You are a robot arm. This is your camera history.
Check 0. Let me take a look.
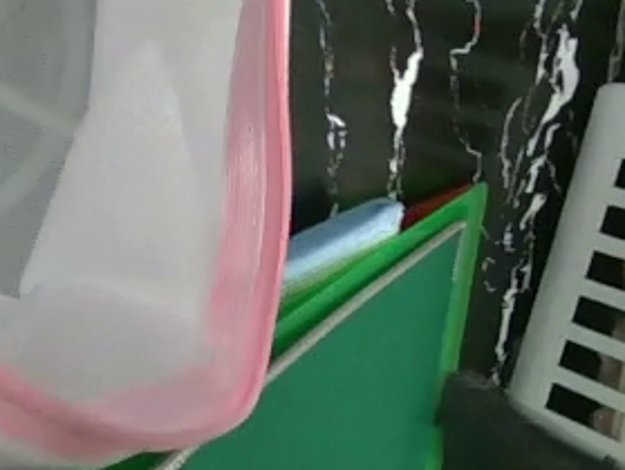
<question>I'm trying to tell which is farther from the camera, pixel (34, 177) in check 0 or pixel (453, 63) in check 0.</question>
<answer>pixel (453, 63) in check 0</answer>
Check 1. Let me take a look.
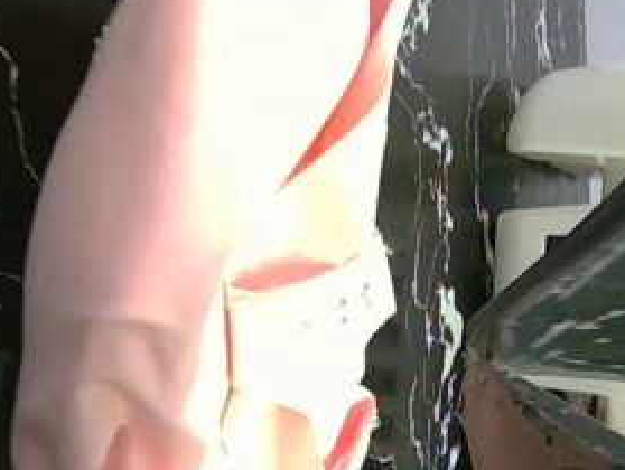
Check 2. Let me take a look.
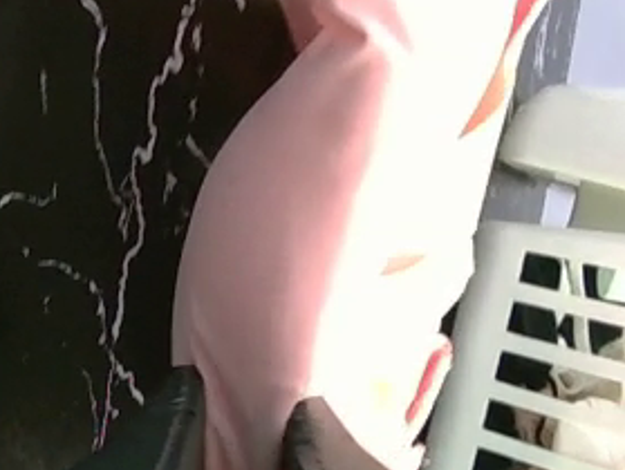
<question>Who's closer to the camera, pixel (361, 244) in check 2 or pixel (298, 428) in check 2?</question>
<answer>pixel (298, 428) in check 2</answer>
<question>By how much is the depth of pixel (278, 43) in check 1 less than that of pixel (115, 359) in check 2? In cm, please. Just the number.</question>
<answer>4.6</answer>
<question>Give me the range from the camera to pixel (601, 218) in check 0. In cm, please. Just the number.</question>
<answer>41.7</answer>
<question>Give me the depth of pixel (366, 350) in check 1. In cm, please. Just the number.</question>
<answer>31.0</answer>
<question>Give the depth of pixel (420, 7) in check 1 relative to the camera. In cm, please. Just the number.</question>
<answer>33.5</answer>
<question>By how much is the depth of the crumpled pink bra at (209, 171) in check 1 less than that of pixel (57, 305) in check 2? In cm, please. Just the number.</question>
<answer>3.3</answer>
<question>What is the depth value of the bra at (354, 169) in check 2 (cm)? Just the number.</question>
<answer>13.3</answer>
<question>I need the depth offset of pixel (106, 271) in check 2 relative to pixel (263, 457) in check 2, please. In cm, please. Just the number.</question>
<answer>3.2</answer>
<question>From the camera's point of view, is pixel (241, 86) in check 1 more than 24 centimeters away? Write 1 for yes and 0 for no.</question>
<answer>0</answer>
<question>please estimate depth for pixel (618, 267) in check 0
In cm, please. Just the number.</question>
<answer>41.7</answer>
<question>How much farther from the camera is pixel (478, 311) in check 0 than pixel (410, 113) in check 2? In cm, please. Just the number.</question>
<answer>27.9</answer>
